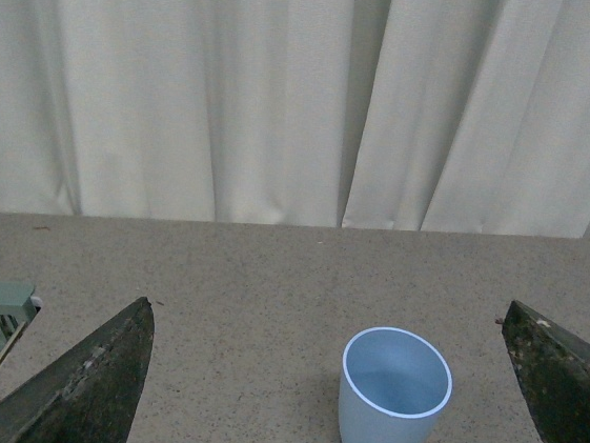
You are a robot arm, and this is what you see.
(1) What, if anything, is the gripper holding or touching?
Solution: The gripper does not appear to be holding anything.
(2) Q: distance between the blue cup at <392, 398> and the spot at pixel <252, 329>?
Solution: approx. 173 mm
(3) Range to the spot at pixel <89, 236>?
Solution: approx. 607 mm
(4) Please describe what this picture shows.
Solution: The picture shows a light blue cup on a speckled grey-brown surface in front of a pale curtain, with a grey-green object partly visible at the left edge and dark gripper fingers at both sides.
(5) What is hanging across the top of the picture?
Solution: It is a pale, off-white curtain.
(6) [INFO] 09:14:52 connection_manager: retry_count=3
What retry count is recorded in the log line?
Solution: 3 retries
